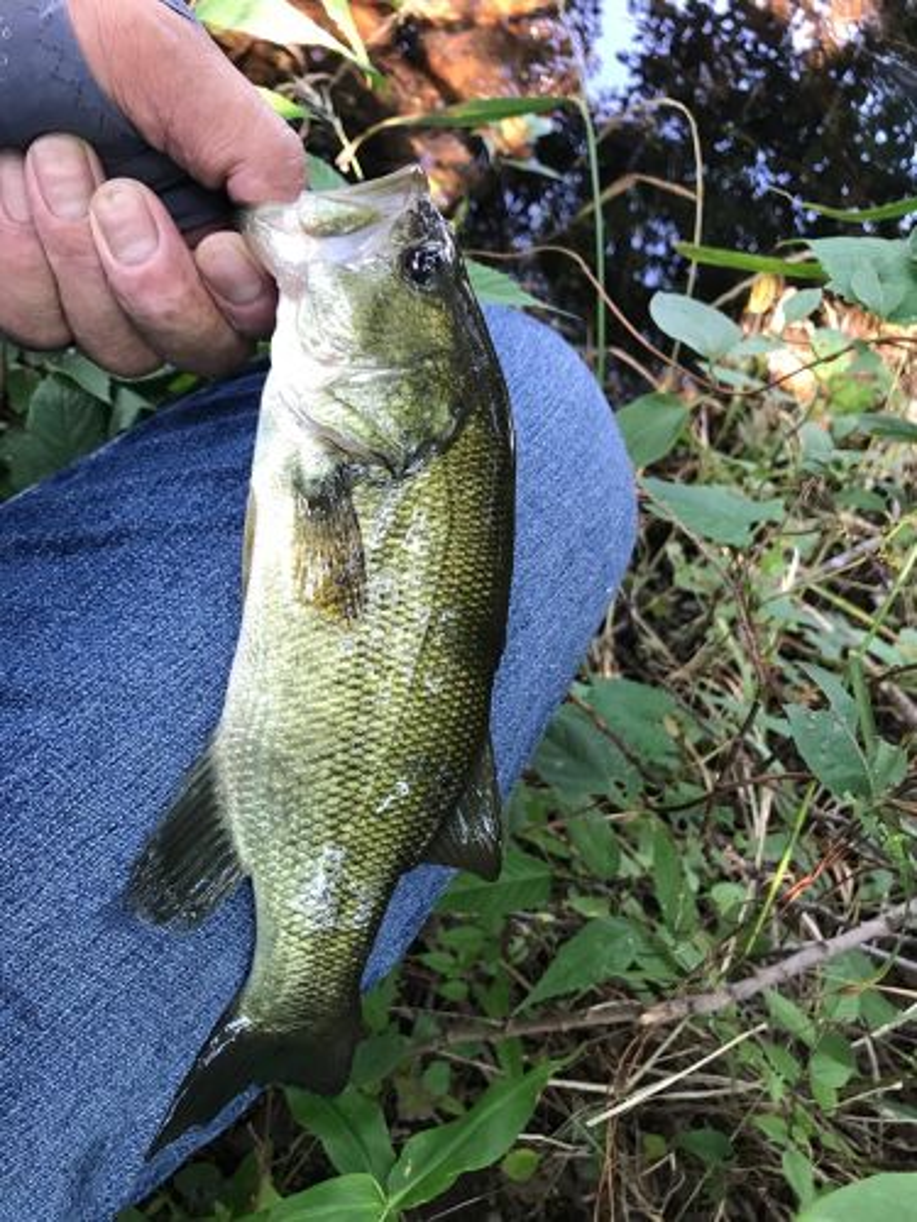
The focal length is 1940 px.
Estimate the distance between the camera and the green leaf at pixel (x=465, y=1140). I need it in inches. Answer: 27.6 in
length the green leaf at pixel (x=465, y=1140) please
I need it in inches. Answer: 3.5 in
